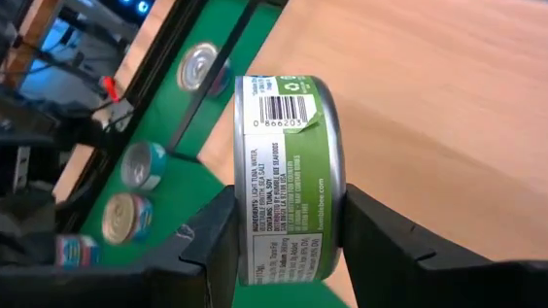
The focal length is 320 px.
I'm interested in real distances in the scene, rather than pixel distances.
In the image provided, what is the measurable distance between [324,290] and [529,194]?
23.9 cm

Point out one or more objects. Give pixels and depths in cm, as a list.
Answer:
- can (286, 173): 9.4 cm

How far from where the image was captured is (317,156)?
9.6 cm

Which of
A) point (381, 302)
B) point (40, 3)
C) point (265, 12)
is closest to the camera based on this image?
point (381, 302)

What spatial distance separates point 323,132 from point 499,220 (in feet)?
0.38

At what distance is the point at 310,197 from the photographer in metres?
0.10

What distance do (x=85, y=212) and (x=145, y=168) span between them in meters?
0.23

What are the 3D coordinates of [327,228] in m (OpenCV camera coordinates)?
(0.016, 0.023, 0.097)

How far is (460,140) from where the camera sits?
0.563 feet

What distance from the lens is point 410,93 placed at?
0.19 m

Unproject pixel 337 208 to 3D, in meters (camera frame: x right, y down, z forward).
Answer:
(0.019, 0.016, 0.096)

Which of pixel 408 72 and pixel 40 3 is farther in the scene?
pixel 40 3

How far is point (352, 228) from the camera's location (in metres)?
0.09

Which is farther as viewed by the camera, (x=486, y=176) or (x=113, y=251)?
(x=113, y=251)

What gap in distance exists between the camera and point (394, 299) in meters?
0.07

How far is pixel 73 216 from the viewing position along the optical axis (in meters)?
0.63

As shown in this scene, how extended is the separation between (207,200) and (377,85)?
32.9 centimetres

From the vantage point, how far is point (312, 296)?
34.8 cm
